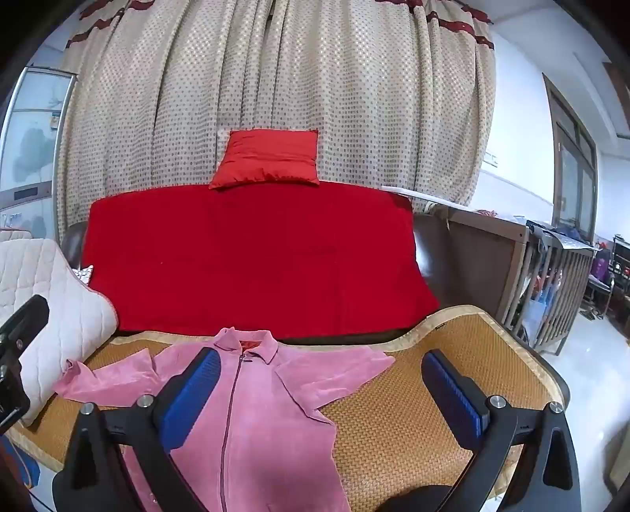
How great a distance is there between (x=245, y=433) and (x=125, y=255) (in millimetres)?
743

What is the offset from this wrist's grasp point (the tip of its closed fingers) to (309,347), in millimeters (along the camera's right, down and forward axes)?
(-26, 165, 531)

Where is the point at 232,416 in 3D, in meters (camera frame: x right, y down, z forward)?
(-0.164, 0.270, 0.387)

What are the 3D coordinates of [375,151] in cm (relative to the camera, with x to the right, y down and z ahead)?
(28.2, -60.9, 105.1)

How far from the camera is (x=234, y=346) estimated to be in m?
0.596

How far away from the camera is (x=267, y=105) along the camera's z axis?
96.9 cm

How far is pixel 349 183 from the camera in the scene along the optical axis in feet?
3.616

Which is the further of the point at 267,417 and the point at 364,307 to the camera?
the point at 364,307

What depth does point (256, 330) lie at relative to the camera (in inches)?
26.92

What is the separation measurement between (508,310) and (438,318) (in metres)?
0.325

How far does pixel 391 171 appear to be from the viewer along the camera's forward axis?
1087 mm

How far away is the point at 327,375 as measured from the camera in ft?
1.660

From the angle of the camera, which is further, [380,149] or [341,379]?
[380,149]

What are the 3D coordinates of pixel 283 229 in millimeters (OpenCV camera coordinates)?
(-113, -149, 777)

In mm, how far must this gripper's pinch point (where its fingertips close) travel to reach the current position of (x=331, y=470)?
333

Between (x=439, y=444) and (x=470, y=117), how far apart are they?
5.687ft

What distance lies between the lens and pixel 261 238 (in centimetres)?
76.6

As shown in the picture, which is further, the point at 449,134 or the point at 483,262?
the point at 449,134

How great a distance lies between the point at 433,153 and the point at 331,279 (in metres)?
0.982

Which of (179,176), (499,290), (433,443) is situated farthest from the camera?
(179,176)

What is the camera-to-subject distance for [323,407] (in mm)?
430

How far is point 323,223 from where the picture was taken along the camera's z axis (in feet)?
2.625

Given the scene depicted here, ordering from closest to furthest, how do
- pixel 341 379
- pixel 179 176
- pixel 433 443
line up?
pixel 433 443, pixel 341 379, pixel 179 176

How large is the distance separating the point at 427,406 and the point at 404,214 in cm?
71.9

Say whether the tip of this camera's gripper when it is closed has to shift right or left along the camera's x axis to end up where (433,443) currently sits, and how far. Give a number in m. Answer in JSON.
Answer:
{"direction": "right", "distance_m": 0.214}

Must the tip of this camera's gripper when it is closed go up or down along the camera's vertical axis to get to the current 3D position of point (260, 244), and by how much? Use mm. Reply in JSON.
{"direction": "up", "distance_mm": 136}

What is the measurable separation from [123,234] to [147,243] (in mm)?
139
